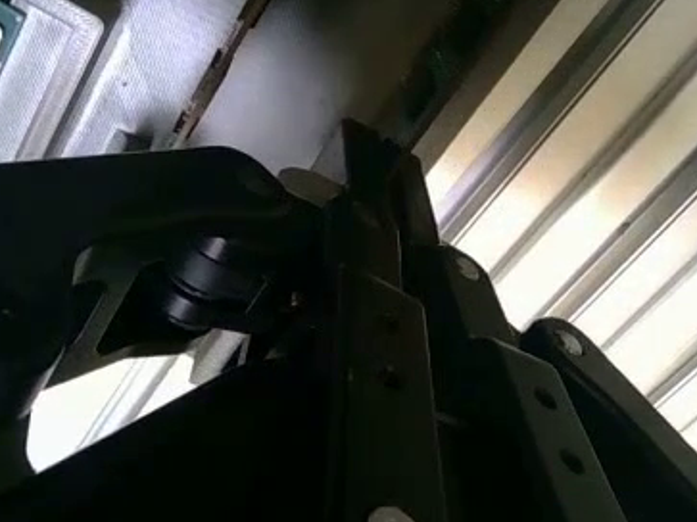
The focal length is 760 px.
Q: Depth-wise, which is further back, the point at (187, 246) or the point at (196, 131)? Return JSON.
A: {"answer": "point at (196, 131)"}
Q: Tell me which of the point at (674, 415) and the point at (584, 123) is more distant from the lens. Return JSON.
A: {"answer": "point at (674, 415)"}
Q: What distance separates the point at (584, 52) from the camera (millimeters)? Return JSON.
A: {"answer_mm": 158}
Q: How far back from the lens is the point at (75, 108) (millimeters)? Return JSON.
A: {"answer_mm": 151}
Q: Depth to the point at (632, 104), please. [millimeters] Return JSON.
A: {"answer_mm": 165}
Q: how far apart the point at (584, 123) and the point at (632, 104)
[millimeters] Return JSON.
A: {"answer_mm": 11}
Q: How long would a straight line from the point at (187, 246) to the point at (196, 131) be (millimeters)? Return JSON.
A: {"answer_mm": 61}
